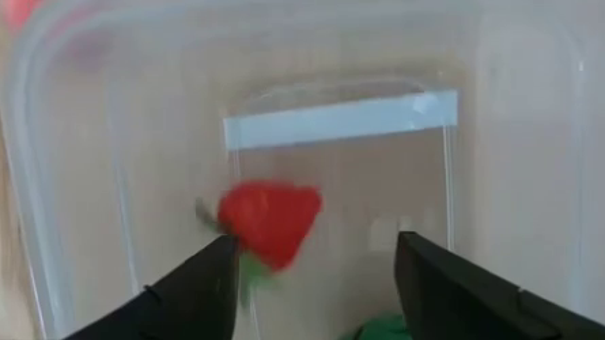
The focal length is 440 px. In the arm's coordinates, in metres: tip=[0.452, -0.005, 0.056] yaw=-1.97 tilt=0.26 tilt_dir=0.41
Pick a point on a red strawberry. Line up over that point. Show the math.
Red strawberry: pixel (267, 208)
Going straight down, the gripper lands at: (331, 199)
Offset right in the image ~ -0.022 m
Offset up in the image ~ -0.002 m
Image right, in the arm's axes = (cos(yaw), sin(yaw)) = (cos(-1.97), sin(-1.97)) = (-0.389, -0.921)
Image up, in the arm's axes = (-sin(yaw), cos(yaw)) = (0.921, -0.389)
Move = offset right * image right + offset up * image up = -0.022 * (-0.389, -0.921) + (-0.002) * (0.921, -0.389) = (0.007, 0.021) m
Target = tip + move = (0.452, -0.005) + (0.007, 0.021) = (0.459, 0.016) m
Distance to move = sqrt(0.007**2 + 0.021**2) = 0.022 m
Already lined up (within 0.02 m)? 0.022 >= 0.02, so no
